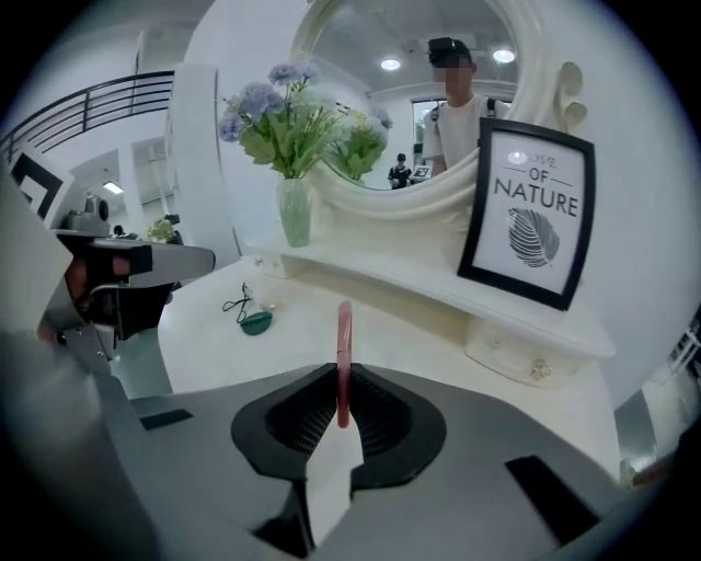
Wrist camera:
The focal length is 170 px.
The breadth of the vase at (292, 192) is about 2.2 inches.
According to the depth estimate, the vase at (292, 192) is 10.2 inches from the camera.
